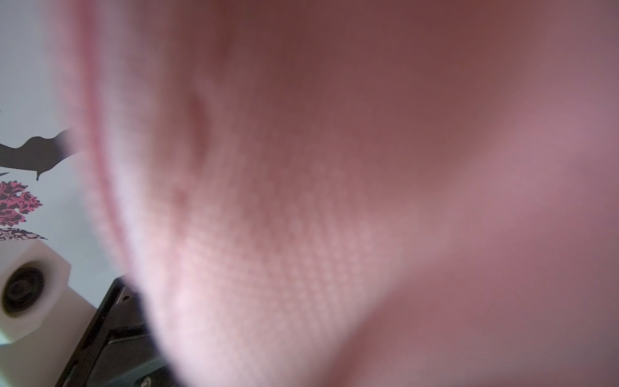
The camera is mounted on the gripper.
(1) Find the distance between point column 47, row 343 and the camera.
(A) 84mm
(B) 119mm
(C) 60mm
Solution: B
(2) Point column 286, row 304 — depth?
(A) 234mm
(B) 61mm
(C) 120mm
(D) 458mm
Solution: B
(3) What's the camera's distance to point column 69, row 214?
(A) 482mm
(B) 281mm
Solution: A
